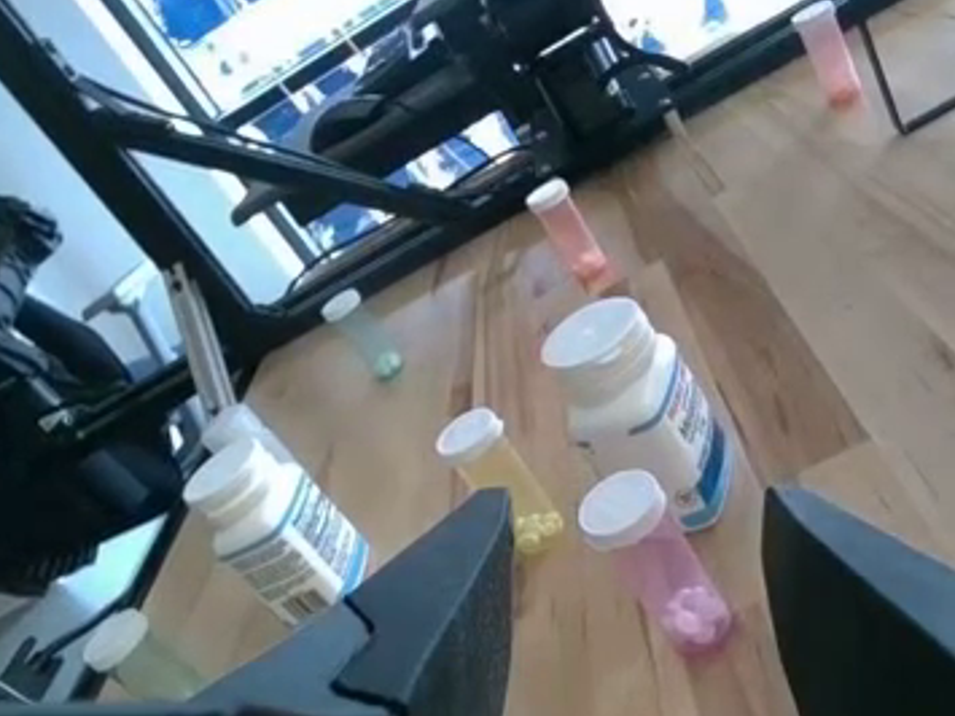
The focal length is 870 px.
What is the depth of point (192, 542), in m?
0.542
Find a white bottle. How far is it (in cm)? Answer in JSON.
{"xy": [291, 545], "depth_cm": 37.2}
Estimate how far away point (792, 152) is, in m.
0.549
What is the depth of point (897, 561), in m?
0.083
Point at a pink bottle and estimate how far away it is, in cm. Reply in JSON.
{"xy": [633, 528], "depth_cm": 25.2}
